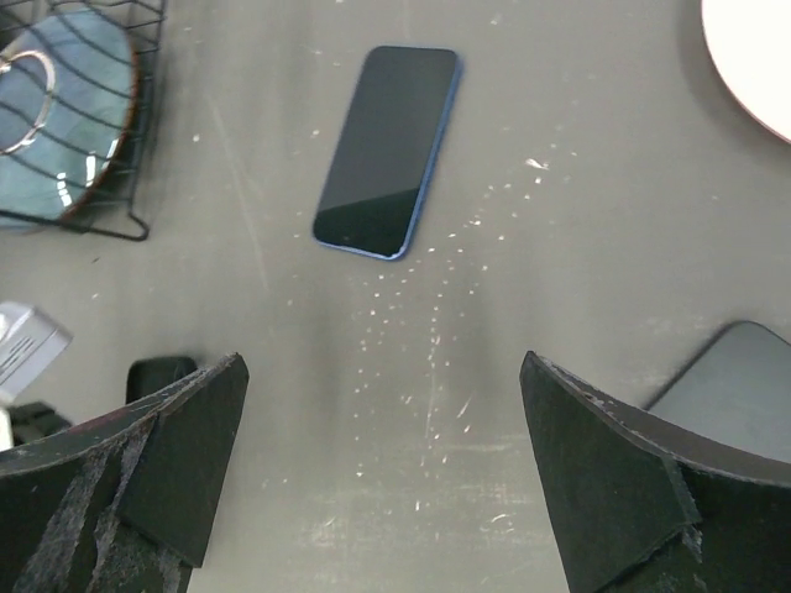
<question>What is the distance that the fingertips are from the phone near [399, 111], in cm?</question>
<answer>22.9 cm</answer>
